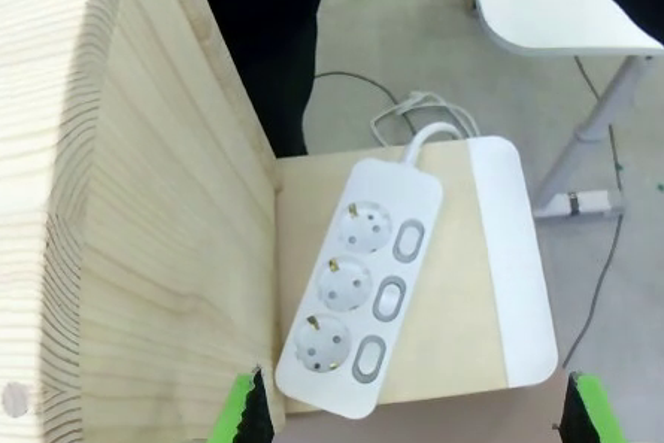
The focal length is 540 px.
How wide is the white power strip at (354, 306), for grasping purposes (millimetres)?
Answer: 68 millimetres
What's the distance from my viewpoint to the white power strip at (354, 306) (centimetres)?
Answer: 35.4 centimetres
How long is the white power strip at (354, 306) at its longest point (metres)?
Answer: 0.176 metres
